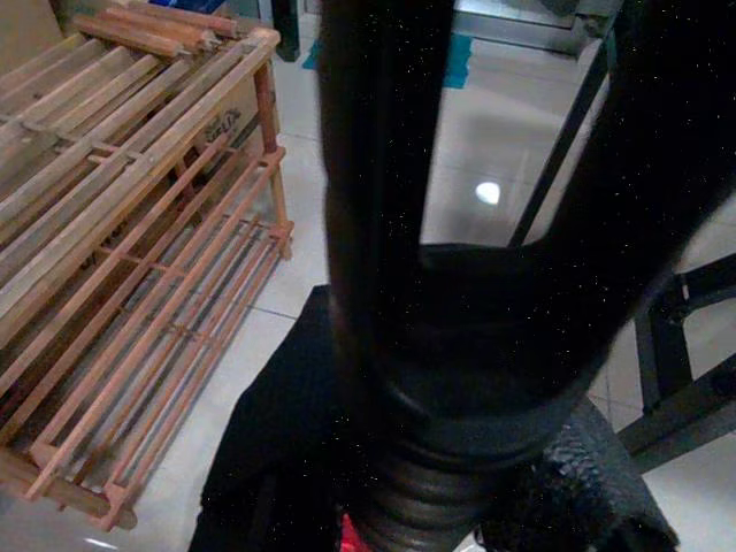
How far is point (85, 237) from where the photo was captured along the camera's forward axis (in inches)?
15.89

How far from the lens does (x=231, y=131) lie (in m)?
0.782

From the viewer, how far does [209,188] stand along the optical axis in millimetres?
734

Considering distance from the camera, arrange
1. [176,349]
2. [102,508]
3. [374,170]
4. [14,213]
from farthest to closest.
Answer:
[176,349], [102,508], [14,213], [374,170]

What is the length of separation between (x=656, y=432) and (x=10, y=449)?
0.558 metres

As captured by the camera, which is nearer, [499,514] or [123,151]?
[499,514]

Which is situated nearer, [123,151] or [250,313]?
[123,151]

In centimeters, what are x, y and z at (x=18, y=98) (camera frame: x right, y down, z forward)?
(-40.3, -20.0, 52.9)

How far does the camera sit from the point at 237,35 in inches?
24.02

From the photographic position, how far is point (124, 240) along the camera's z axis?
0.606 meters

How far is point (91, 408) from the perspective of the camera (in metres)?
0.514

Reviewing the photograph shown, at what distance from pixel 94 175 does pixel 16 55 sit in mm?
339

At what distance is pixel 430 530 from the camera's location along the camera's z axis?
6.6 cm

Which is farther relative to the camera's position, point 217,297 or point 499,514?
point 217,297

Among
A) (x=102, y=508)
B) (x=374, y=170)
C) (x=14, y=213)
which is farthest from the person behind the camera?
(x=102, y=508)

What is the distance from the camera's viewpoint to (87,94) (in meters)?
0.547

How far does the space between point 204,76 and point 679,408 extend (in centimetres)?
57.6

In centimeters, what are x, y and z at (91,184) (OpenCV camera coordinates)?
(-25.9, -8.3, 42.9)

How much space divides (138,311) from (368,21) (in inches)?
25.29

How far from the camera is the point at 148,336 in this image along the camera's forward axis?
24.20 inches

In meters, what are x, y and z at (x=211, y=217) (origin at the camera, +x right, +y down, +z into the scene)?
(-0.243, -0.084, 0.702)

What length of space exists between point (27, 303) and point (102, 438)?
410mm

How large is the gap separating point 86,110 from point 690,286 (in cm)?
60.8
